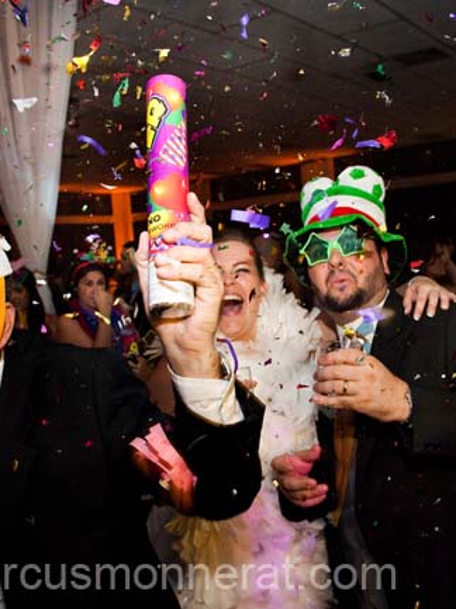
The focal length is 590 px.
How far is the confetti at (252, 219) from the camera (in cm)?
208.3
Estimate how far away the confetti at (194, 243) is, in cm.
107.4
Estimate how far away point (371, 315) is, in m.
1.98
